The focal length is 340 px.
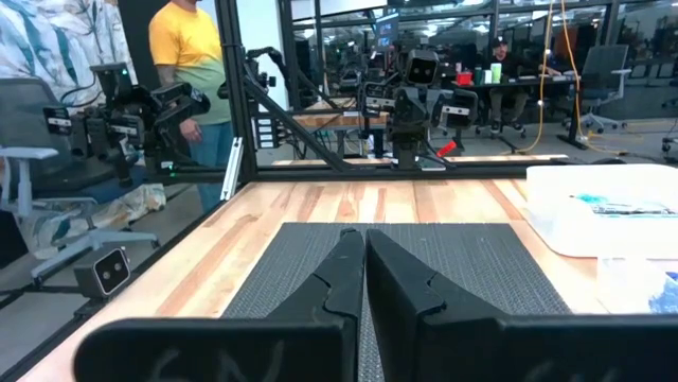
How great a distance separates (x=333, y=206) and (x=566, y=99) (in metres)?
4.642

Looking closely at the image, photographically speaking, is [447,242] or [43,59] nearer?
[447,242]

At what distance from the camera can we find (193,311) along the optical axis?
373mm

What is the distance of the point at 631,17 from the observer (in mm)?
3951

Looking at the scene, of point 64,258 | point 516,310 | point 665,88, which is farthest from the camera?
point 665,88

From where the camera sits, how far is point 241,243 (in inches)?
20.42

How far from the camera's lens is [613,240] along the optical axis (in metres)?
0.405

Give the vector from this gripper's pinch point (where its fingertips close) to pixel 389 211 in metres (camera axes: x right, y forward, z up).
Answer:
(0.080, 0.489, -0.022)

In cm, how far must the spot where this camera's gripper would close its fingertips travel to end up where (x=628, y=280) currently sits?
33.0

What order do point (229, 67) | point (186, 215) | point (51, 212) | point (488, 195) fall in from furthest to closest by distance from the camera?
point (186, 215) > point (51, 212) > point (229, 67) > point (488, 195)

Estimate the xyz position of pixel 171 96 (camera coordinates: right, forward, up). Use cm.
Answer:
(-38.8, 80.0, 21.5)

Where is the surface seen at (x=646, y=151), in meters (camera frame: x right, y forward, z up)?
(3.245, 3.563, 0.385)

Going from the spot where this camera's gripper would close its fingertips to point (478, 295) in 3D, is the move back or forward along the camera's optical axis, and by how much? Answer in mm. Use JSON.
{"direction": "forward", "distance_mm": 262}

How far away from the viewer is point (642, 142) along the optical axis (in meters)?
3.850

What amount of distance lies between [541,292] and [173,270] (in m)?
0.450

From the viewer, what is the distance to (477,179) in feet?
2.378

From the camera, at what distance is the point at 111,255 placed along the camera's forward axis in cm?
40.6

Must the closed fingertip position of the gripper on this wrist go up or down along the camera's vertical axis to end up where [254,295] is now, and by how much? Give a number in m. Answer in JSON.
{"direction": "down", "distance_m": 0.105}

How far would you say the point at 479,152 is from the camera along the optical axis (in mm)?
4027

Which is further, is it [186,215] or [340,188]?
[186,215]

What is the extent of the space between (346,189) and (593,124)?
16.450 ft

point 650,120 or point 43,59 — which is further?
point 650,120

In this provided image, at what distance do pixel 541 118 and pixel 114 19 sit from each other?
180.05 inches

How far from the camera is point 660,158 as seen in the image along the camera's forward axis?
10.938ft

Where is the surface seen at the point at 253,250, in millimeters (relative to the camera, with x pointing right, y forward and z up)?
(-120, 495, -90)

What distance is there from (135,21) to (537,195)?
10.520ft

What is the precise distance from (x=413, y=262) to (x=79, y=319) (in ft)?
1.405
